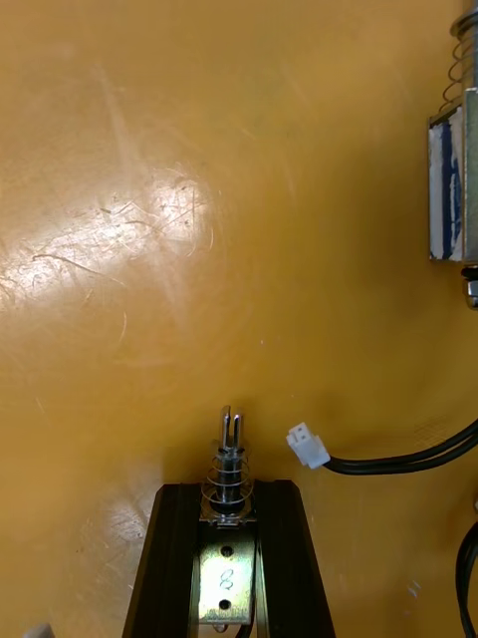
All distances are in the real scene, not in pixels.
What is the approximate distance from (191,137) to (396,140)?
0.044m

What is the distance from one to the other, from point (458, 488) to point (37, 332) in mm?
114

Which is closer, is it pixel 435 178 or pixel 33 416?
pixel 435 178

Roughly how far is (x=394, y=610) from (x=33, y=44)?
6.63 inches

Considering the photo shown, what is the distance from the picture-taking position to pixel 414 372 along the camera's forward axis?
0.094 m

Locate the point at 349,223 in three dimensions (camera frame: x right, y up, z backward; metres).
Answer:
(0.027, 0.019, -0.087)

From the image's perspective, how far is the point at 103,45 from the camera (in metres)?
0.081

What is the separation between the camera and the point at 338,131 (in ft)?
0.272

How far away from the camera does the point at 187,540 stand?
80 millimetres

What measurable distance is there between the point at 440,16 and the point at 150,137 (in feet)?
0.209

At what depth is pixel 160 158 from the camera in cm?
8.5

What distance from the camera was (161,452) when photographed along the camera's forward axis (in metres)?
0.100

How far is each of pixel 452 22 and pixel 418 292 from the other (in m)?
0.055

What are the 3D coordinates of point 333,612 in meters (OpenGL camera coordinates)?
(0.029, -0.086, -0.110)

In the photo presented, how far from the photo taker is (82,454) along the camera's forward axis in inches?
3.97

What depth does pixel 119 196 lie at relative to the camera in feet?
0.287

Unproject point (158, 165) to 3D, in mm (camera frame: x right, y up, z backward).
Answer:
(-15, 31, -86)

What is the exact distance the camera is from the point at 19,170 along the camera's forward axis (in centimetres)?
8.7

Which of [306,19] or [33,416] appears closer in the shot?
[306,19]

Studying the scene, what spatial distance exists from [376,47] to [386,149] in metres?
0.020
